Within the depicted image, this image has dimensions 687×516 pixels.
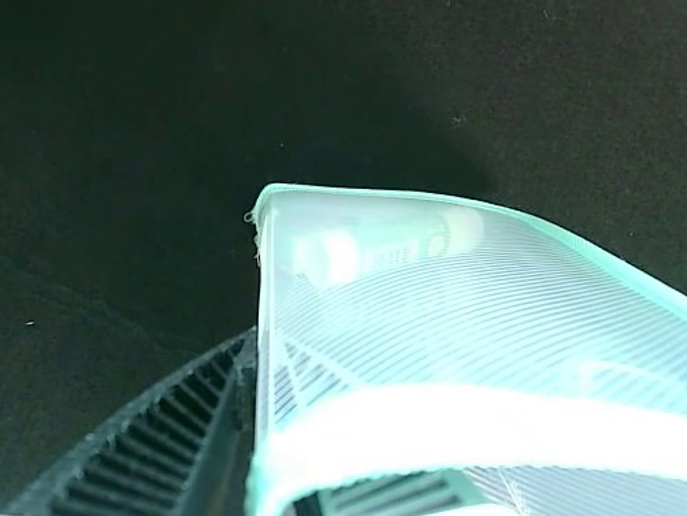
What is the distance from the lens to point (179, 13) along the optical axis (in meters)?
0.200

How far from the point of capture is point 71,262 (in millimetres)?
210

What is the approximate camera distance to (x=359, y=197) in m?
0.219

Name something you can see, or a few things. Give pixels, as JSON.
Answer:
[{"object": "mint mesh pouch", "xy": [471, 330]}]

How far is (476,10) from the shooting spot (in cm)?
21.6

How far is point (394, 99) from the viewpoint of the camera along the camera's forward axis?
0.714 ft

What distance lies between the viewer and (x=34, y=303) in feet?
0.692

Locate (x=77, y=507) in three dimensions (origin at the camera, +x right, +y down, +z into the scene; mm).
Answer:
(-35, 33, 81)

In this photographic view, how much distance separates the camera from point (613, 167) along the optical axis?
0.775ft

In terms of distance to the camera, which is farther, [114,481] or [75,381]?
[75,381]

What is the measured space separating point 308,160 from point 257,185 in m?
0.020

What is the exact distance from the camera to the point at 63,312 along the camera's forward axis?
213 mm

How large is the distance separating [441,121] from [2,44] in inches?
5.82

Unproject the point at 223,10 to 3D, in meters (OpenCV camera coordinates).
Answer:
(-0.039, -0.081, 0.202)

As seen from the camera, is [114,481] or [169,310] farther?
[169,310]

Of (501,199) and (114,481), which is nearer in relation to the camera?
(114,481)

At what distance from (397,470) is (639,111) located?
0.644 ft
